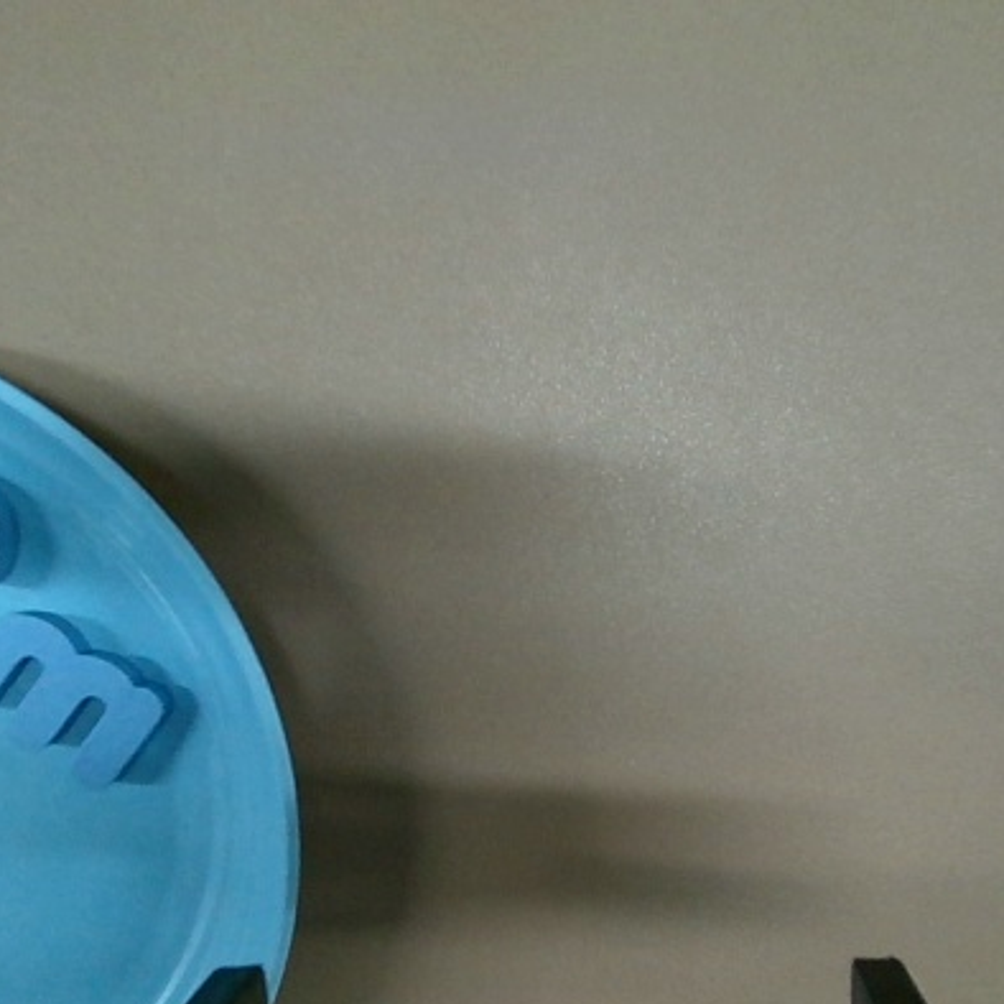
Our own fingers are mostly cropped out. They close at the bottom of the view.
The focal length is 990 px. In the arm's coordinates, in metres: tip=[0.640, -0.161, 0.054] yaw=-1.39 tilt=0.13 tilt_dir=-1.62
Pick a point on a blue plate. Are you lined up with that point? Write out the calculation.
Blue plate: at (19, 910)
Going straight down, the gripper lands at: (544, 846)
Error right in the image: about -0.110 m
Error up in the image: about -0.005 m
Image right, in the arm's axes = (cos(yaw), sin(yaw)) = (cos(-1.39), sin(-1.39)) = (0.180, -0.984)
Image up, in the arm's axes = (-sin(yaw), cos(yaw)) = (0.984, 0.180)
Move = error right * image right + error up * image up = -0.110 * (0.180, -0.984) + (-0.005) * (0.984, 0.180) = (-0.025, 0.107) m
Target = tip + move = (0.640, -0.161) + (-0.025, 0.107) = (0.615, -0.054) m
Length of the move = sqrt((-0.025)^2 + 0.107^2) = 0.110 m
Lined up (within 0.02 m)? 0.110 >= 0.02, so no
